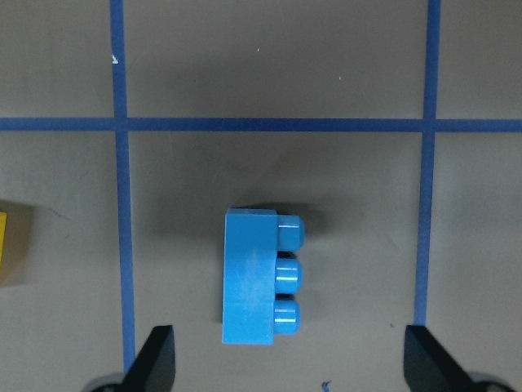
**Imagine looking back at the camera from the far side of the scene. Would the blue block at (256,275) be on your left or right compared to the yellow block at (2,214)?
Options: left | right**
left

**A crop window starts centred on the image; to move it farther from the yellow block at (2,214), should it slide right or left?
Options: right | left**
right

